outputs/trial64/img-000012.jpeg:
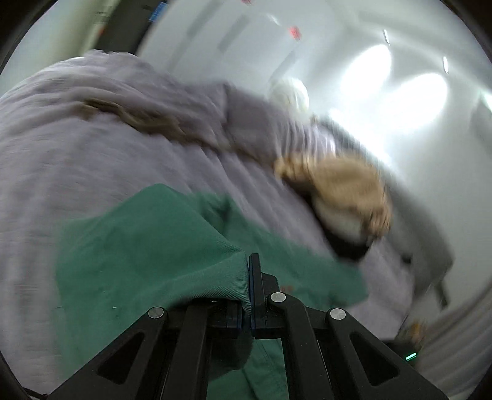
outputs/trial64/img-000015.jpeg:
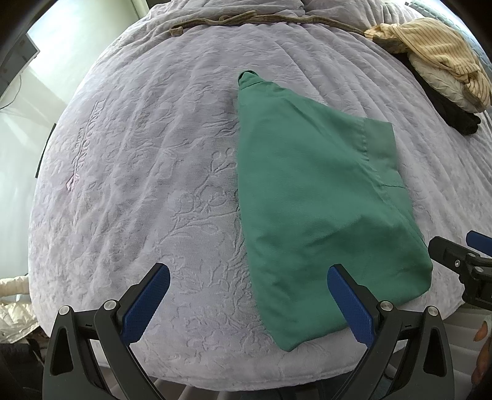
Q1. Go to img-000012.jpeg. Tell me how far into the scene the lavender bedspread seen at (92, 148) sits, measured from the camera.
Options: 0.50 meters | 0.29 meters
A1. 0.29 meters

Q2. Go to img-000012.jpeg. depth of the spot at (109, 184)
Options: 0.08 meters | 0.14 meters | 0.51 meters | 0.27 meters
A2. 0.27 meters

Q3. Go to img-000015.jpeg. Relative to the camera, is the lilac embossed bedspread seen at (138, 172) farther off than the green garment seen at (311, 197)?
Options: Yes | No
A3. Yes

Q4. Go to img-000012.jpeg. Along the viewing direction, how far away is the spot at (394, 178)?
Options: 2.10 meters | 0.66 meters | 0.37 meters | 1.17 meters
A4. 1.17 meters

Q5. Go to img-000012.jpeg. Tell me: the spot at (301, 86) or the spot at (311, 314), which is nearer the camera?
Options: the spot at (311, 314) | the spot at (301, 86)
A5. the spot at (311, 314)

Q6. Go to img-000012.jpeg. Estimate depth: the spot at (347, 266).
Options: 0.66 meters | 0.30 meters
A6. 0.66 meters

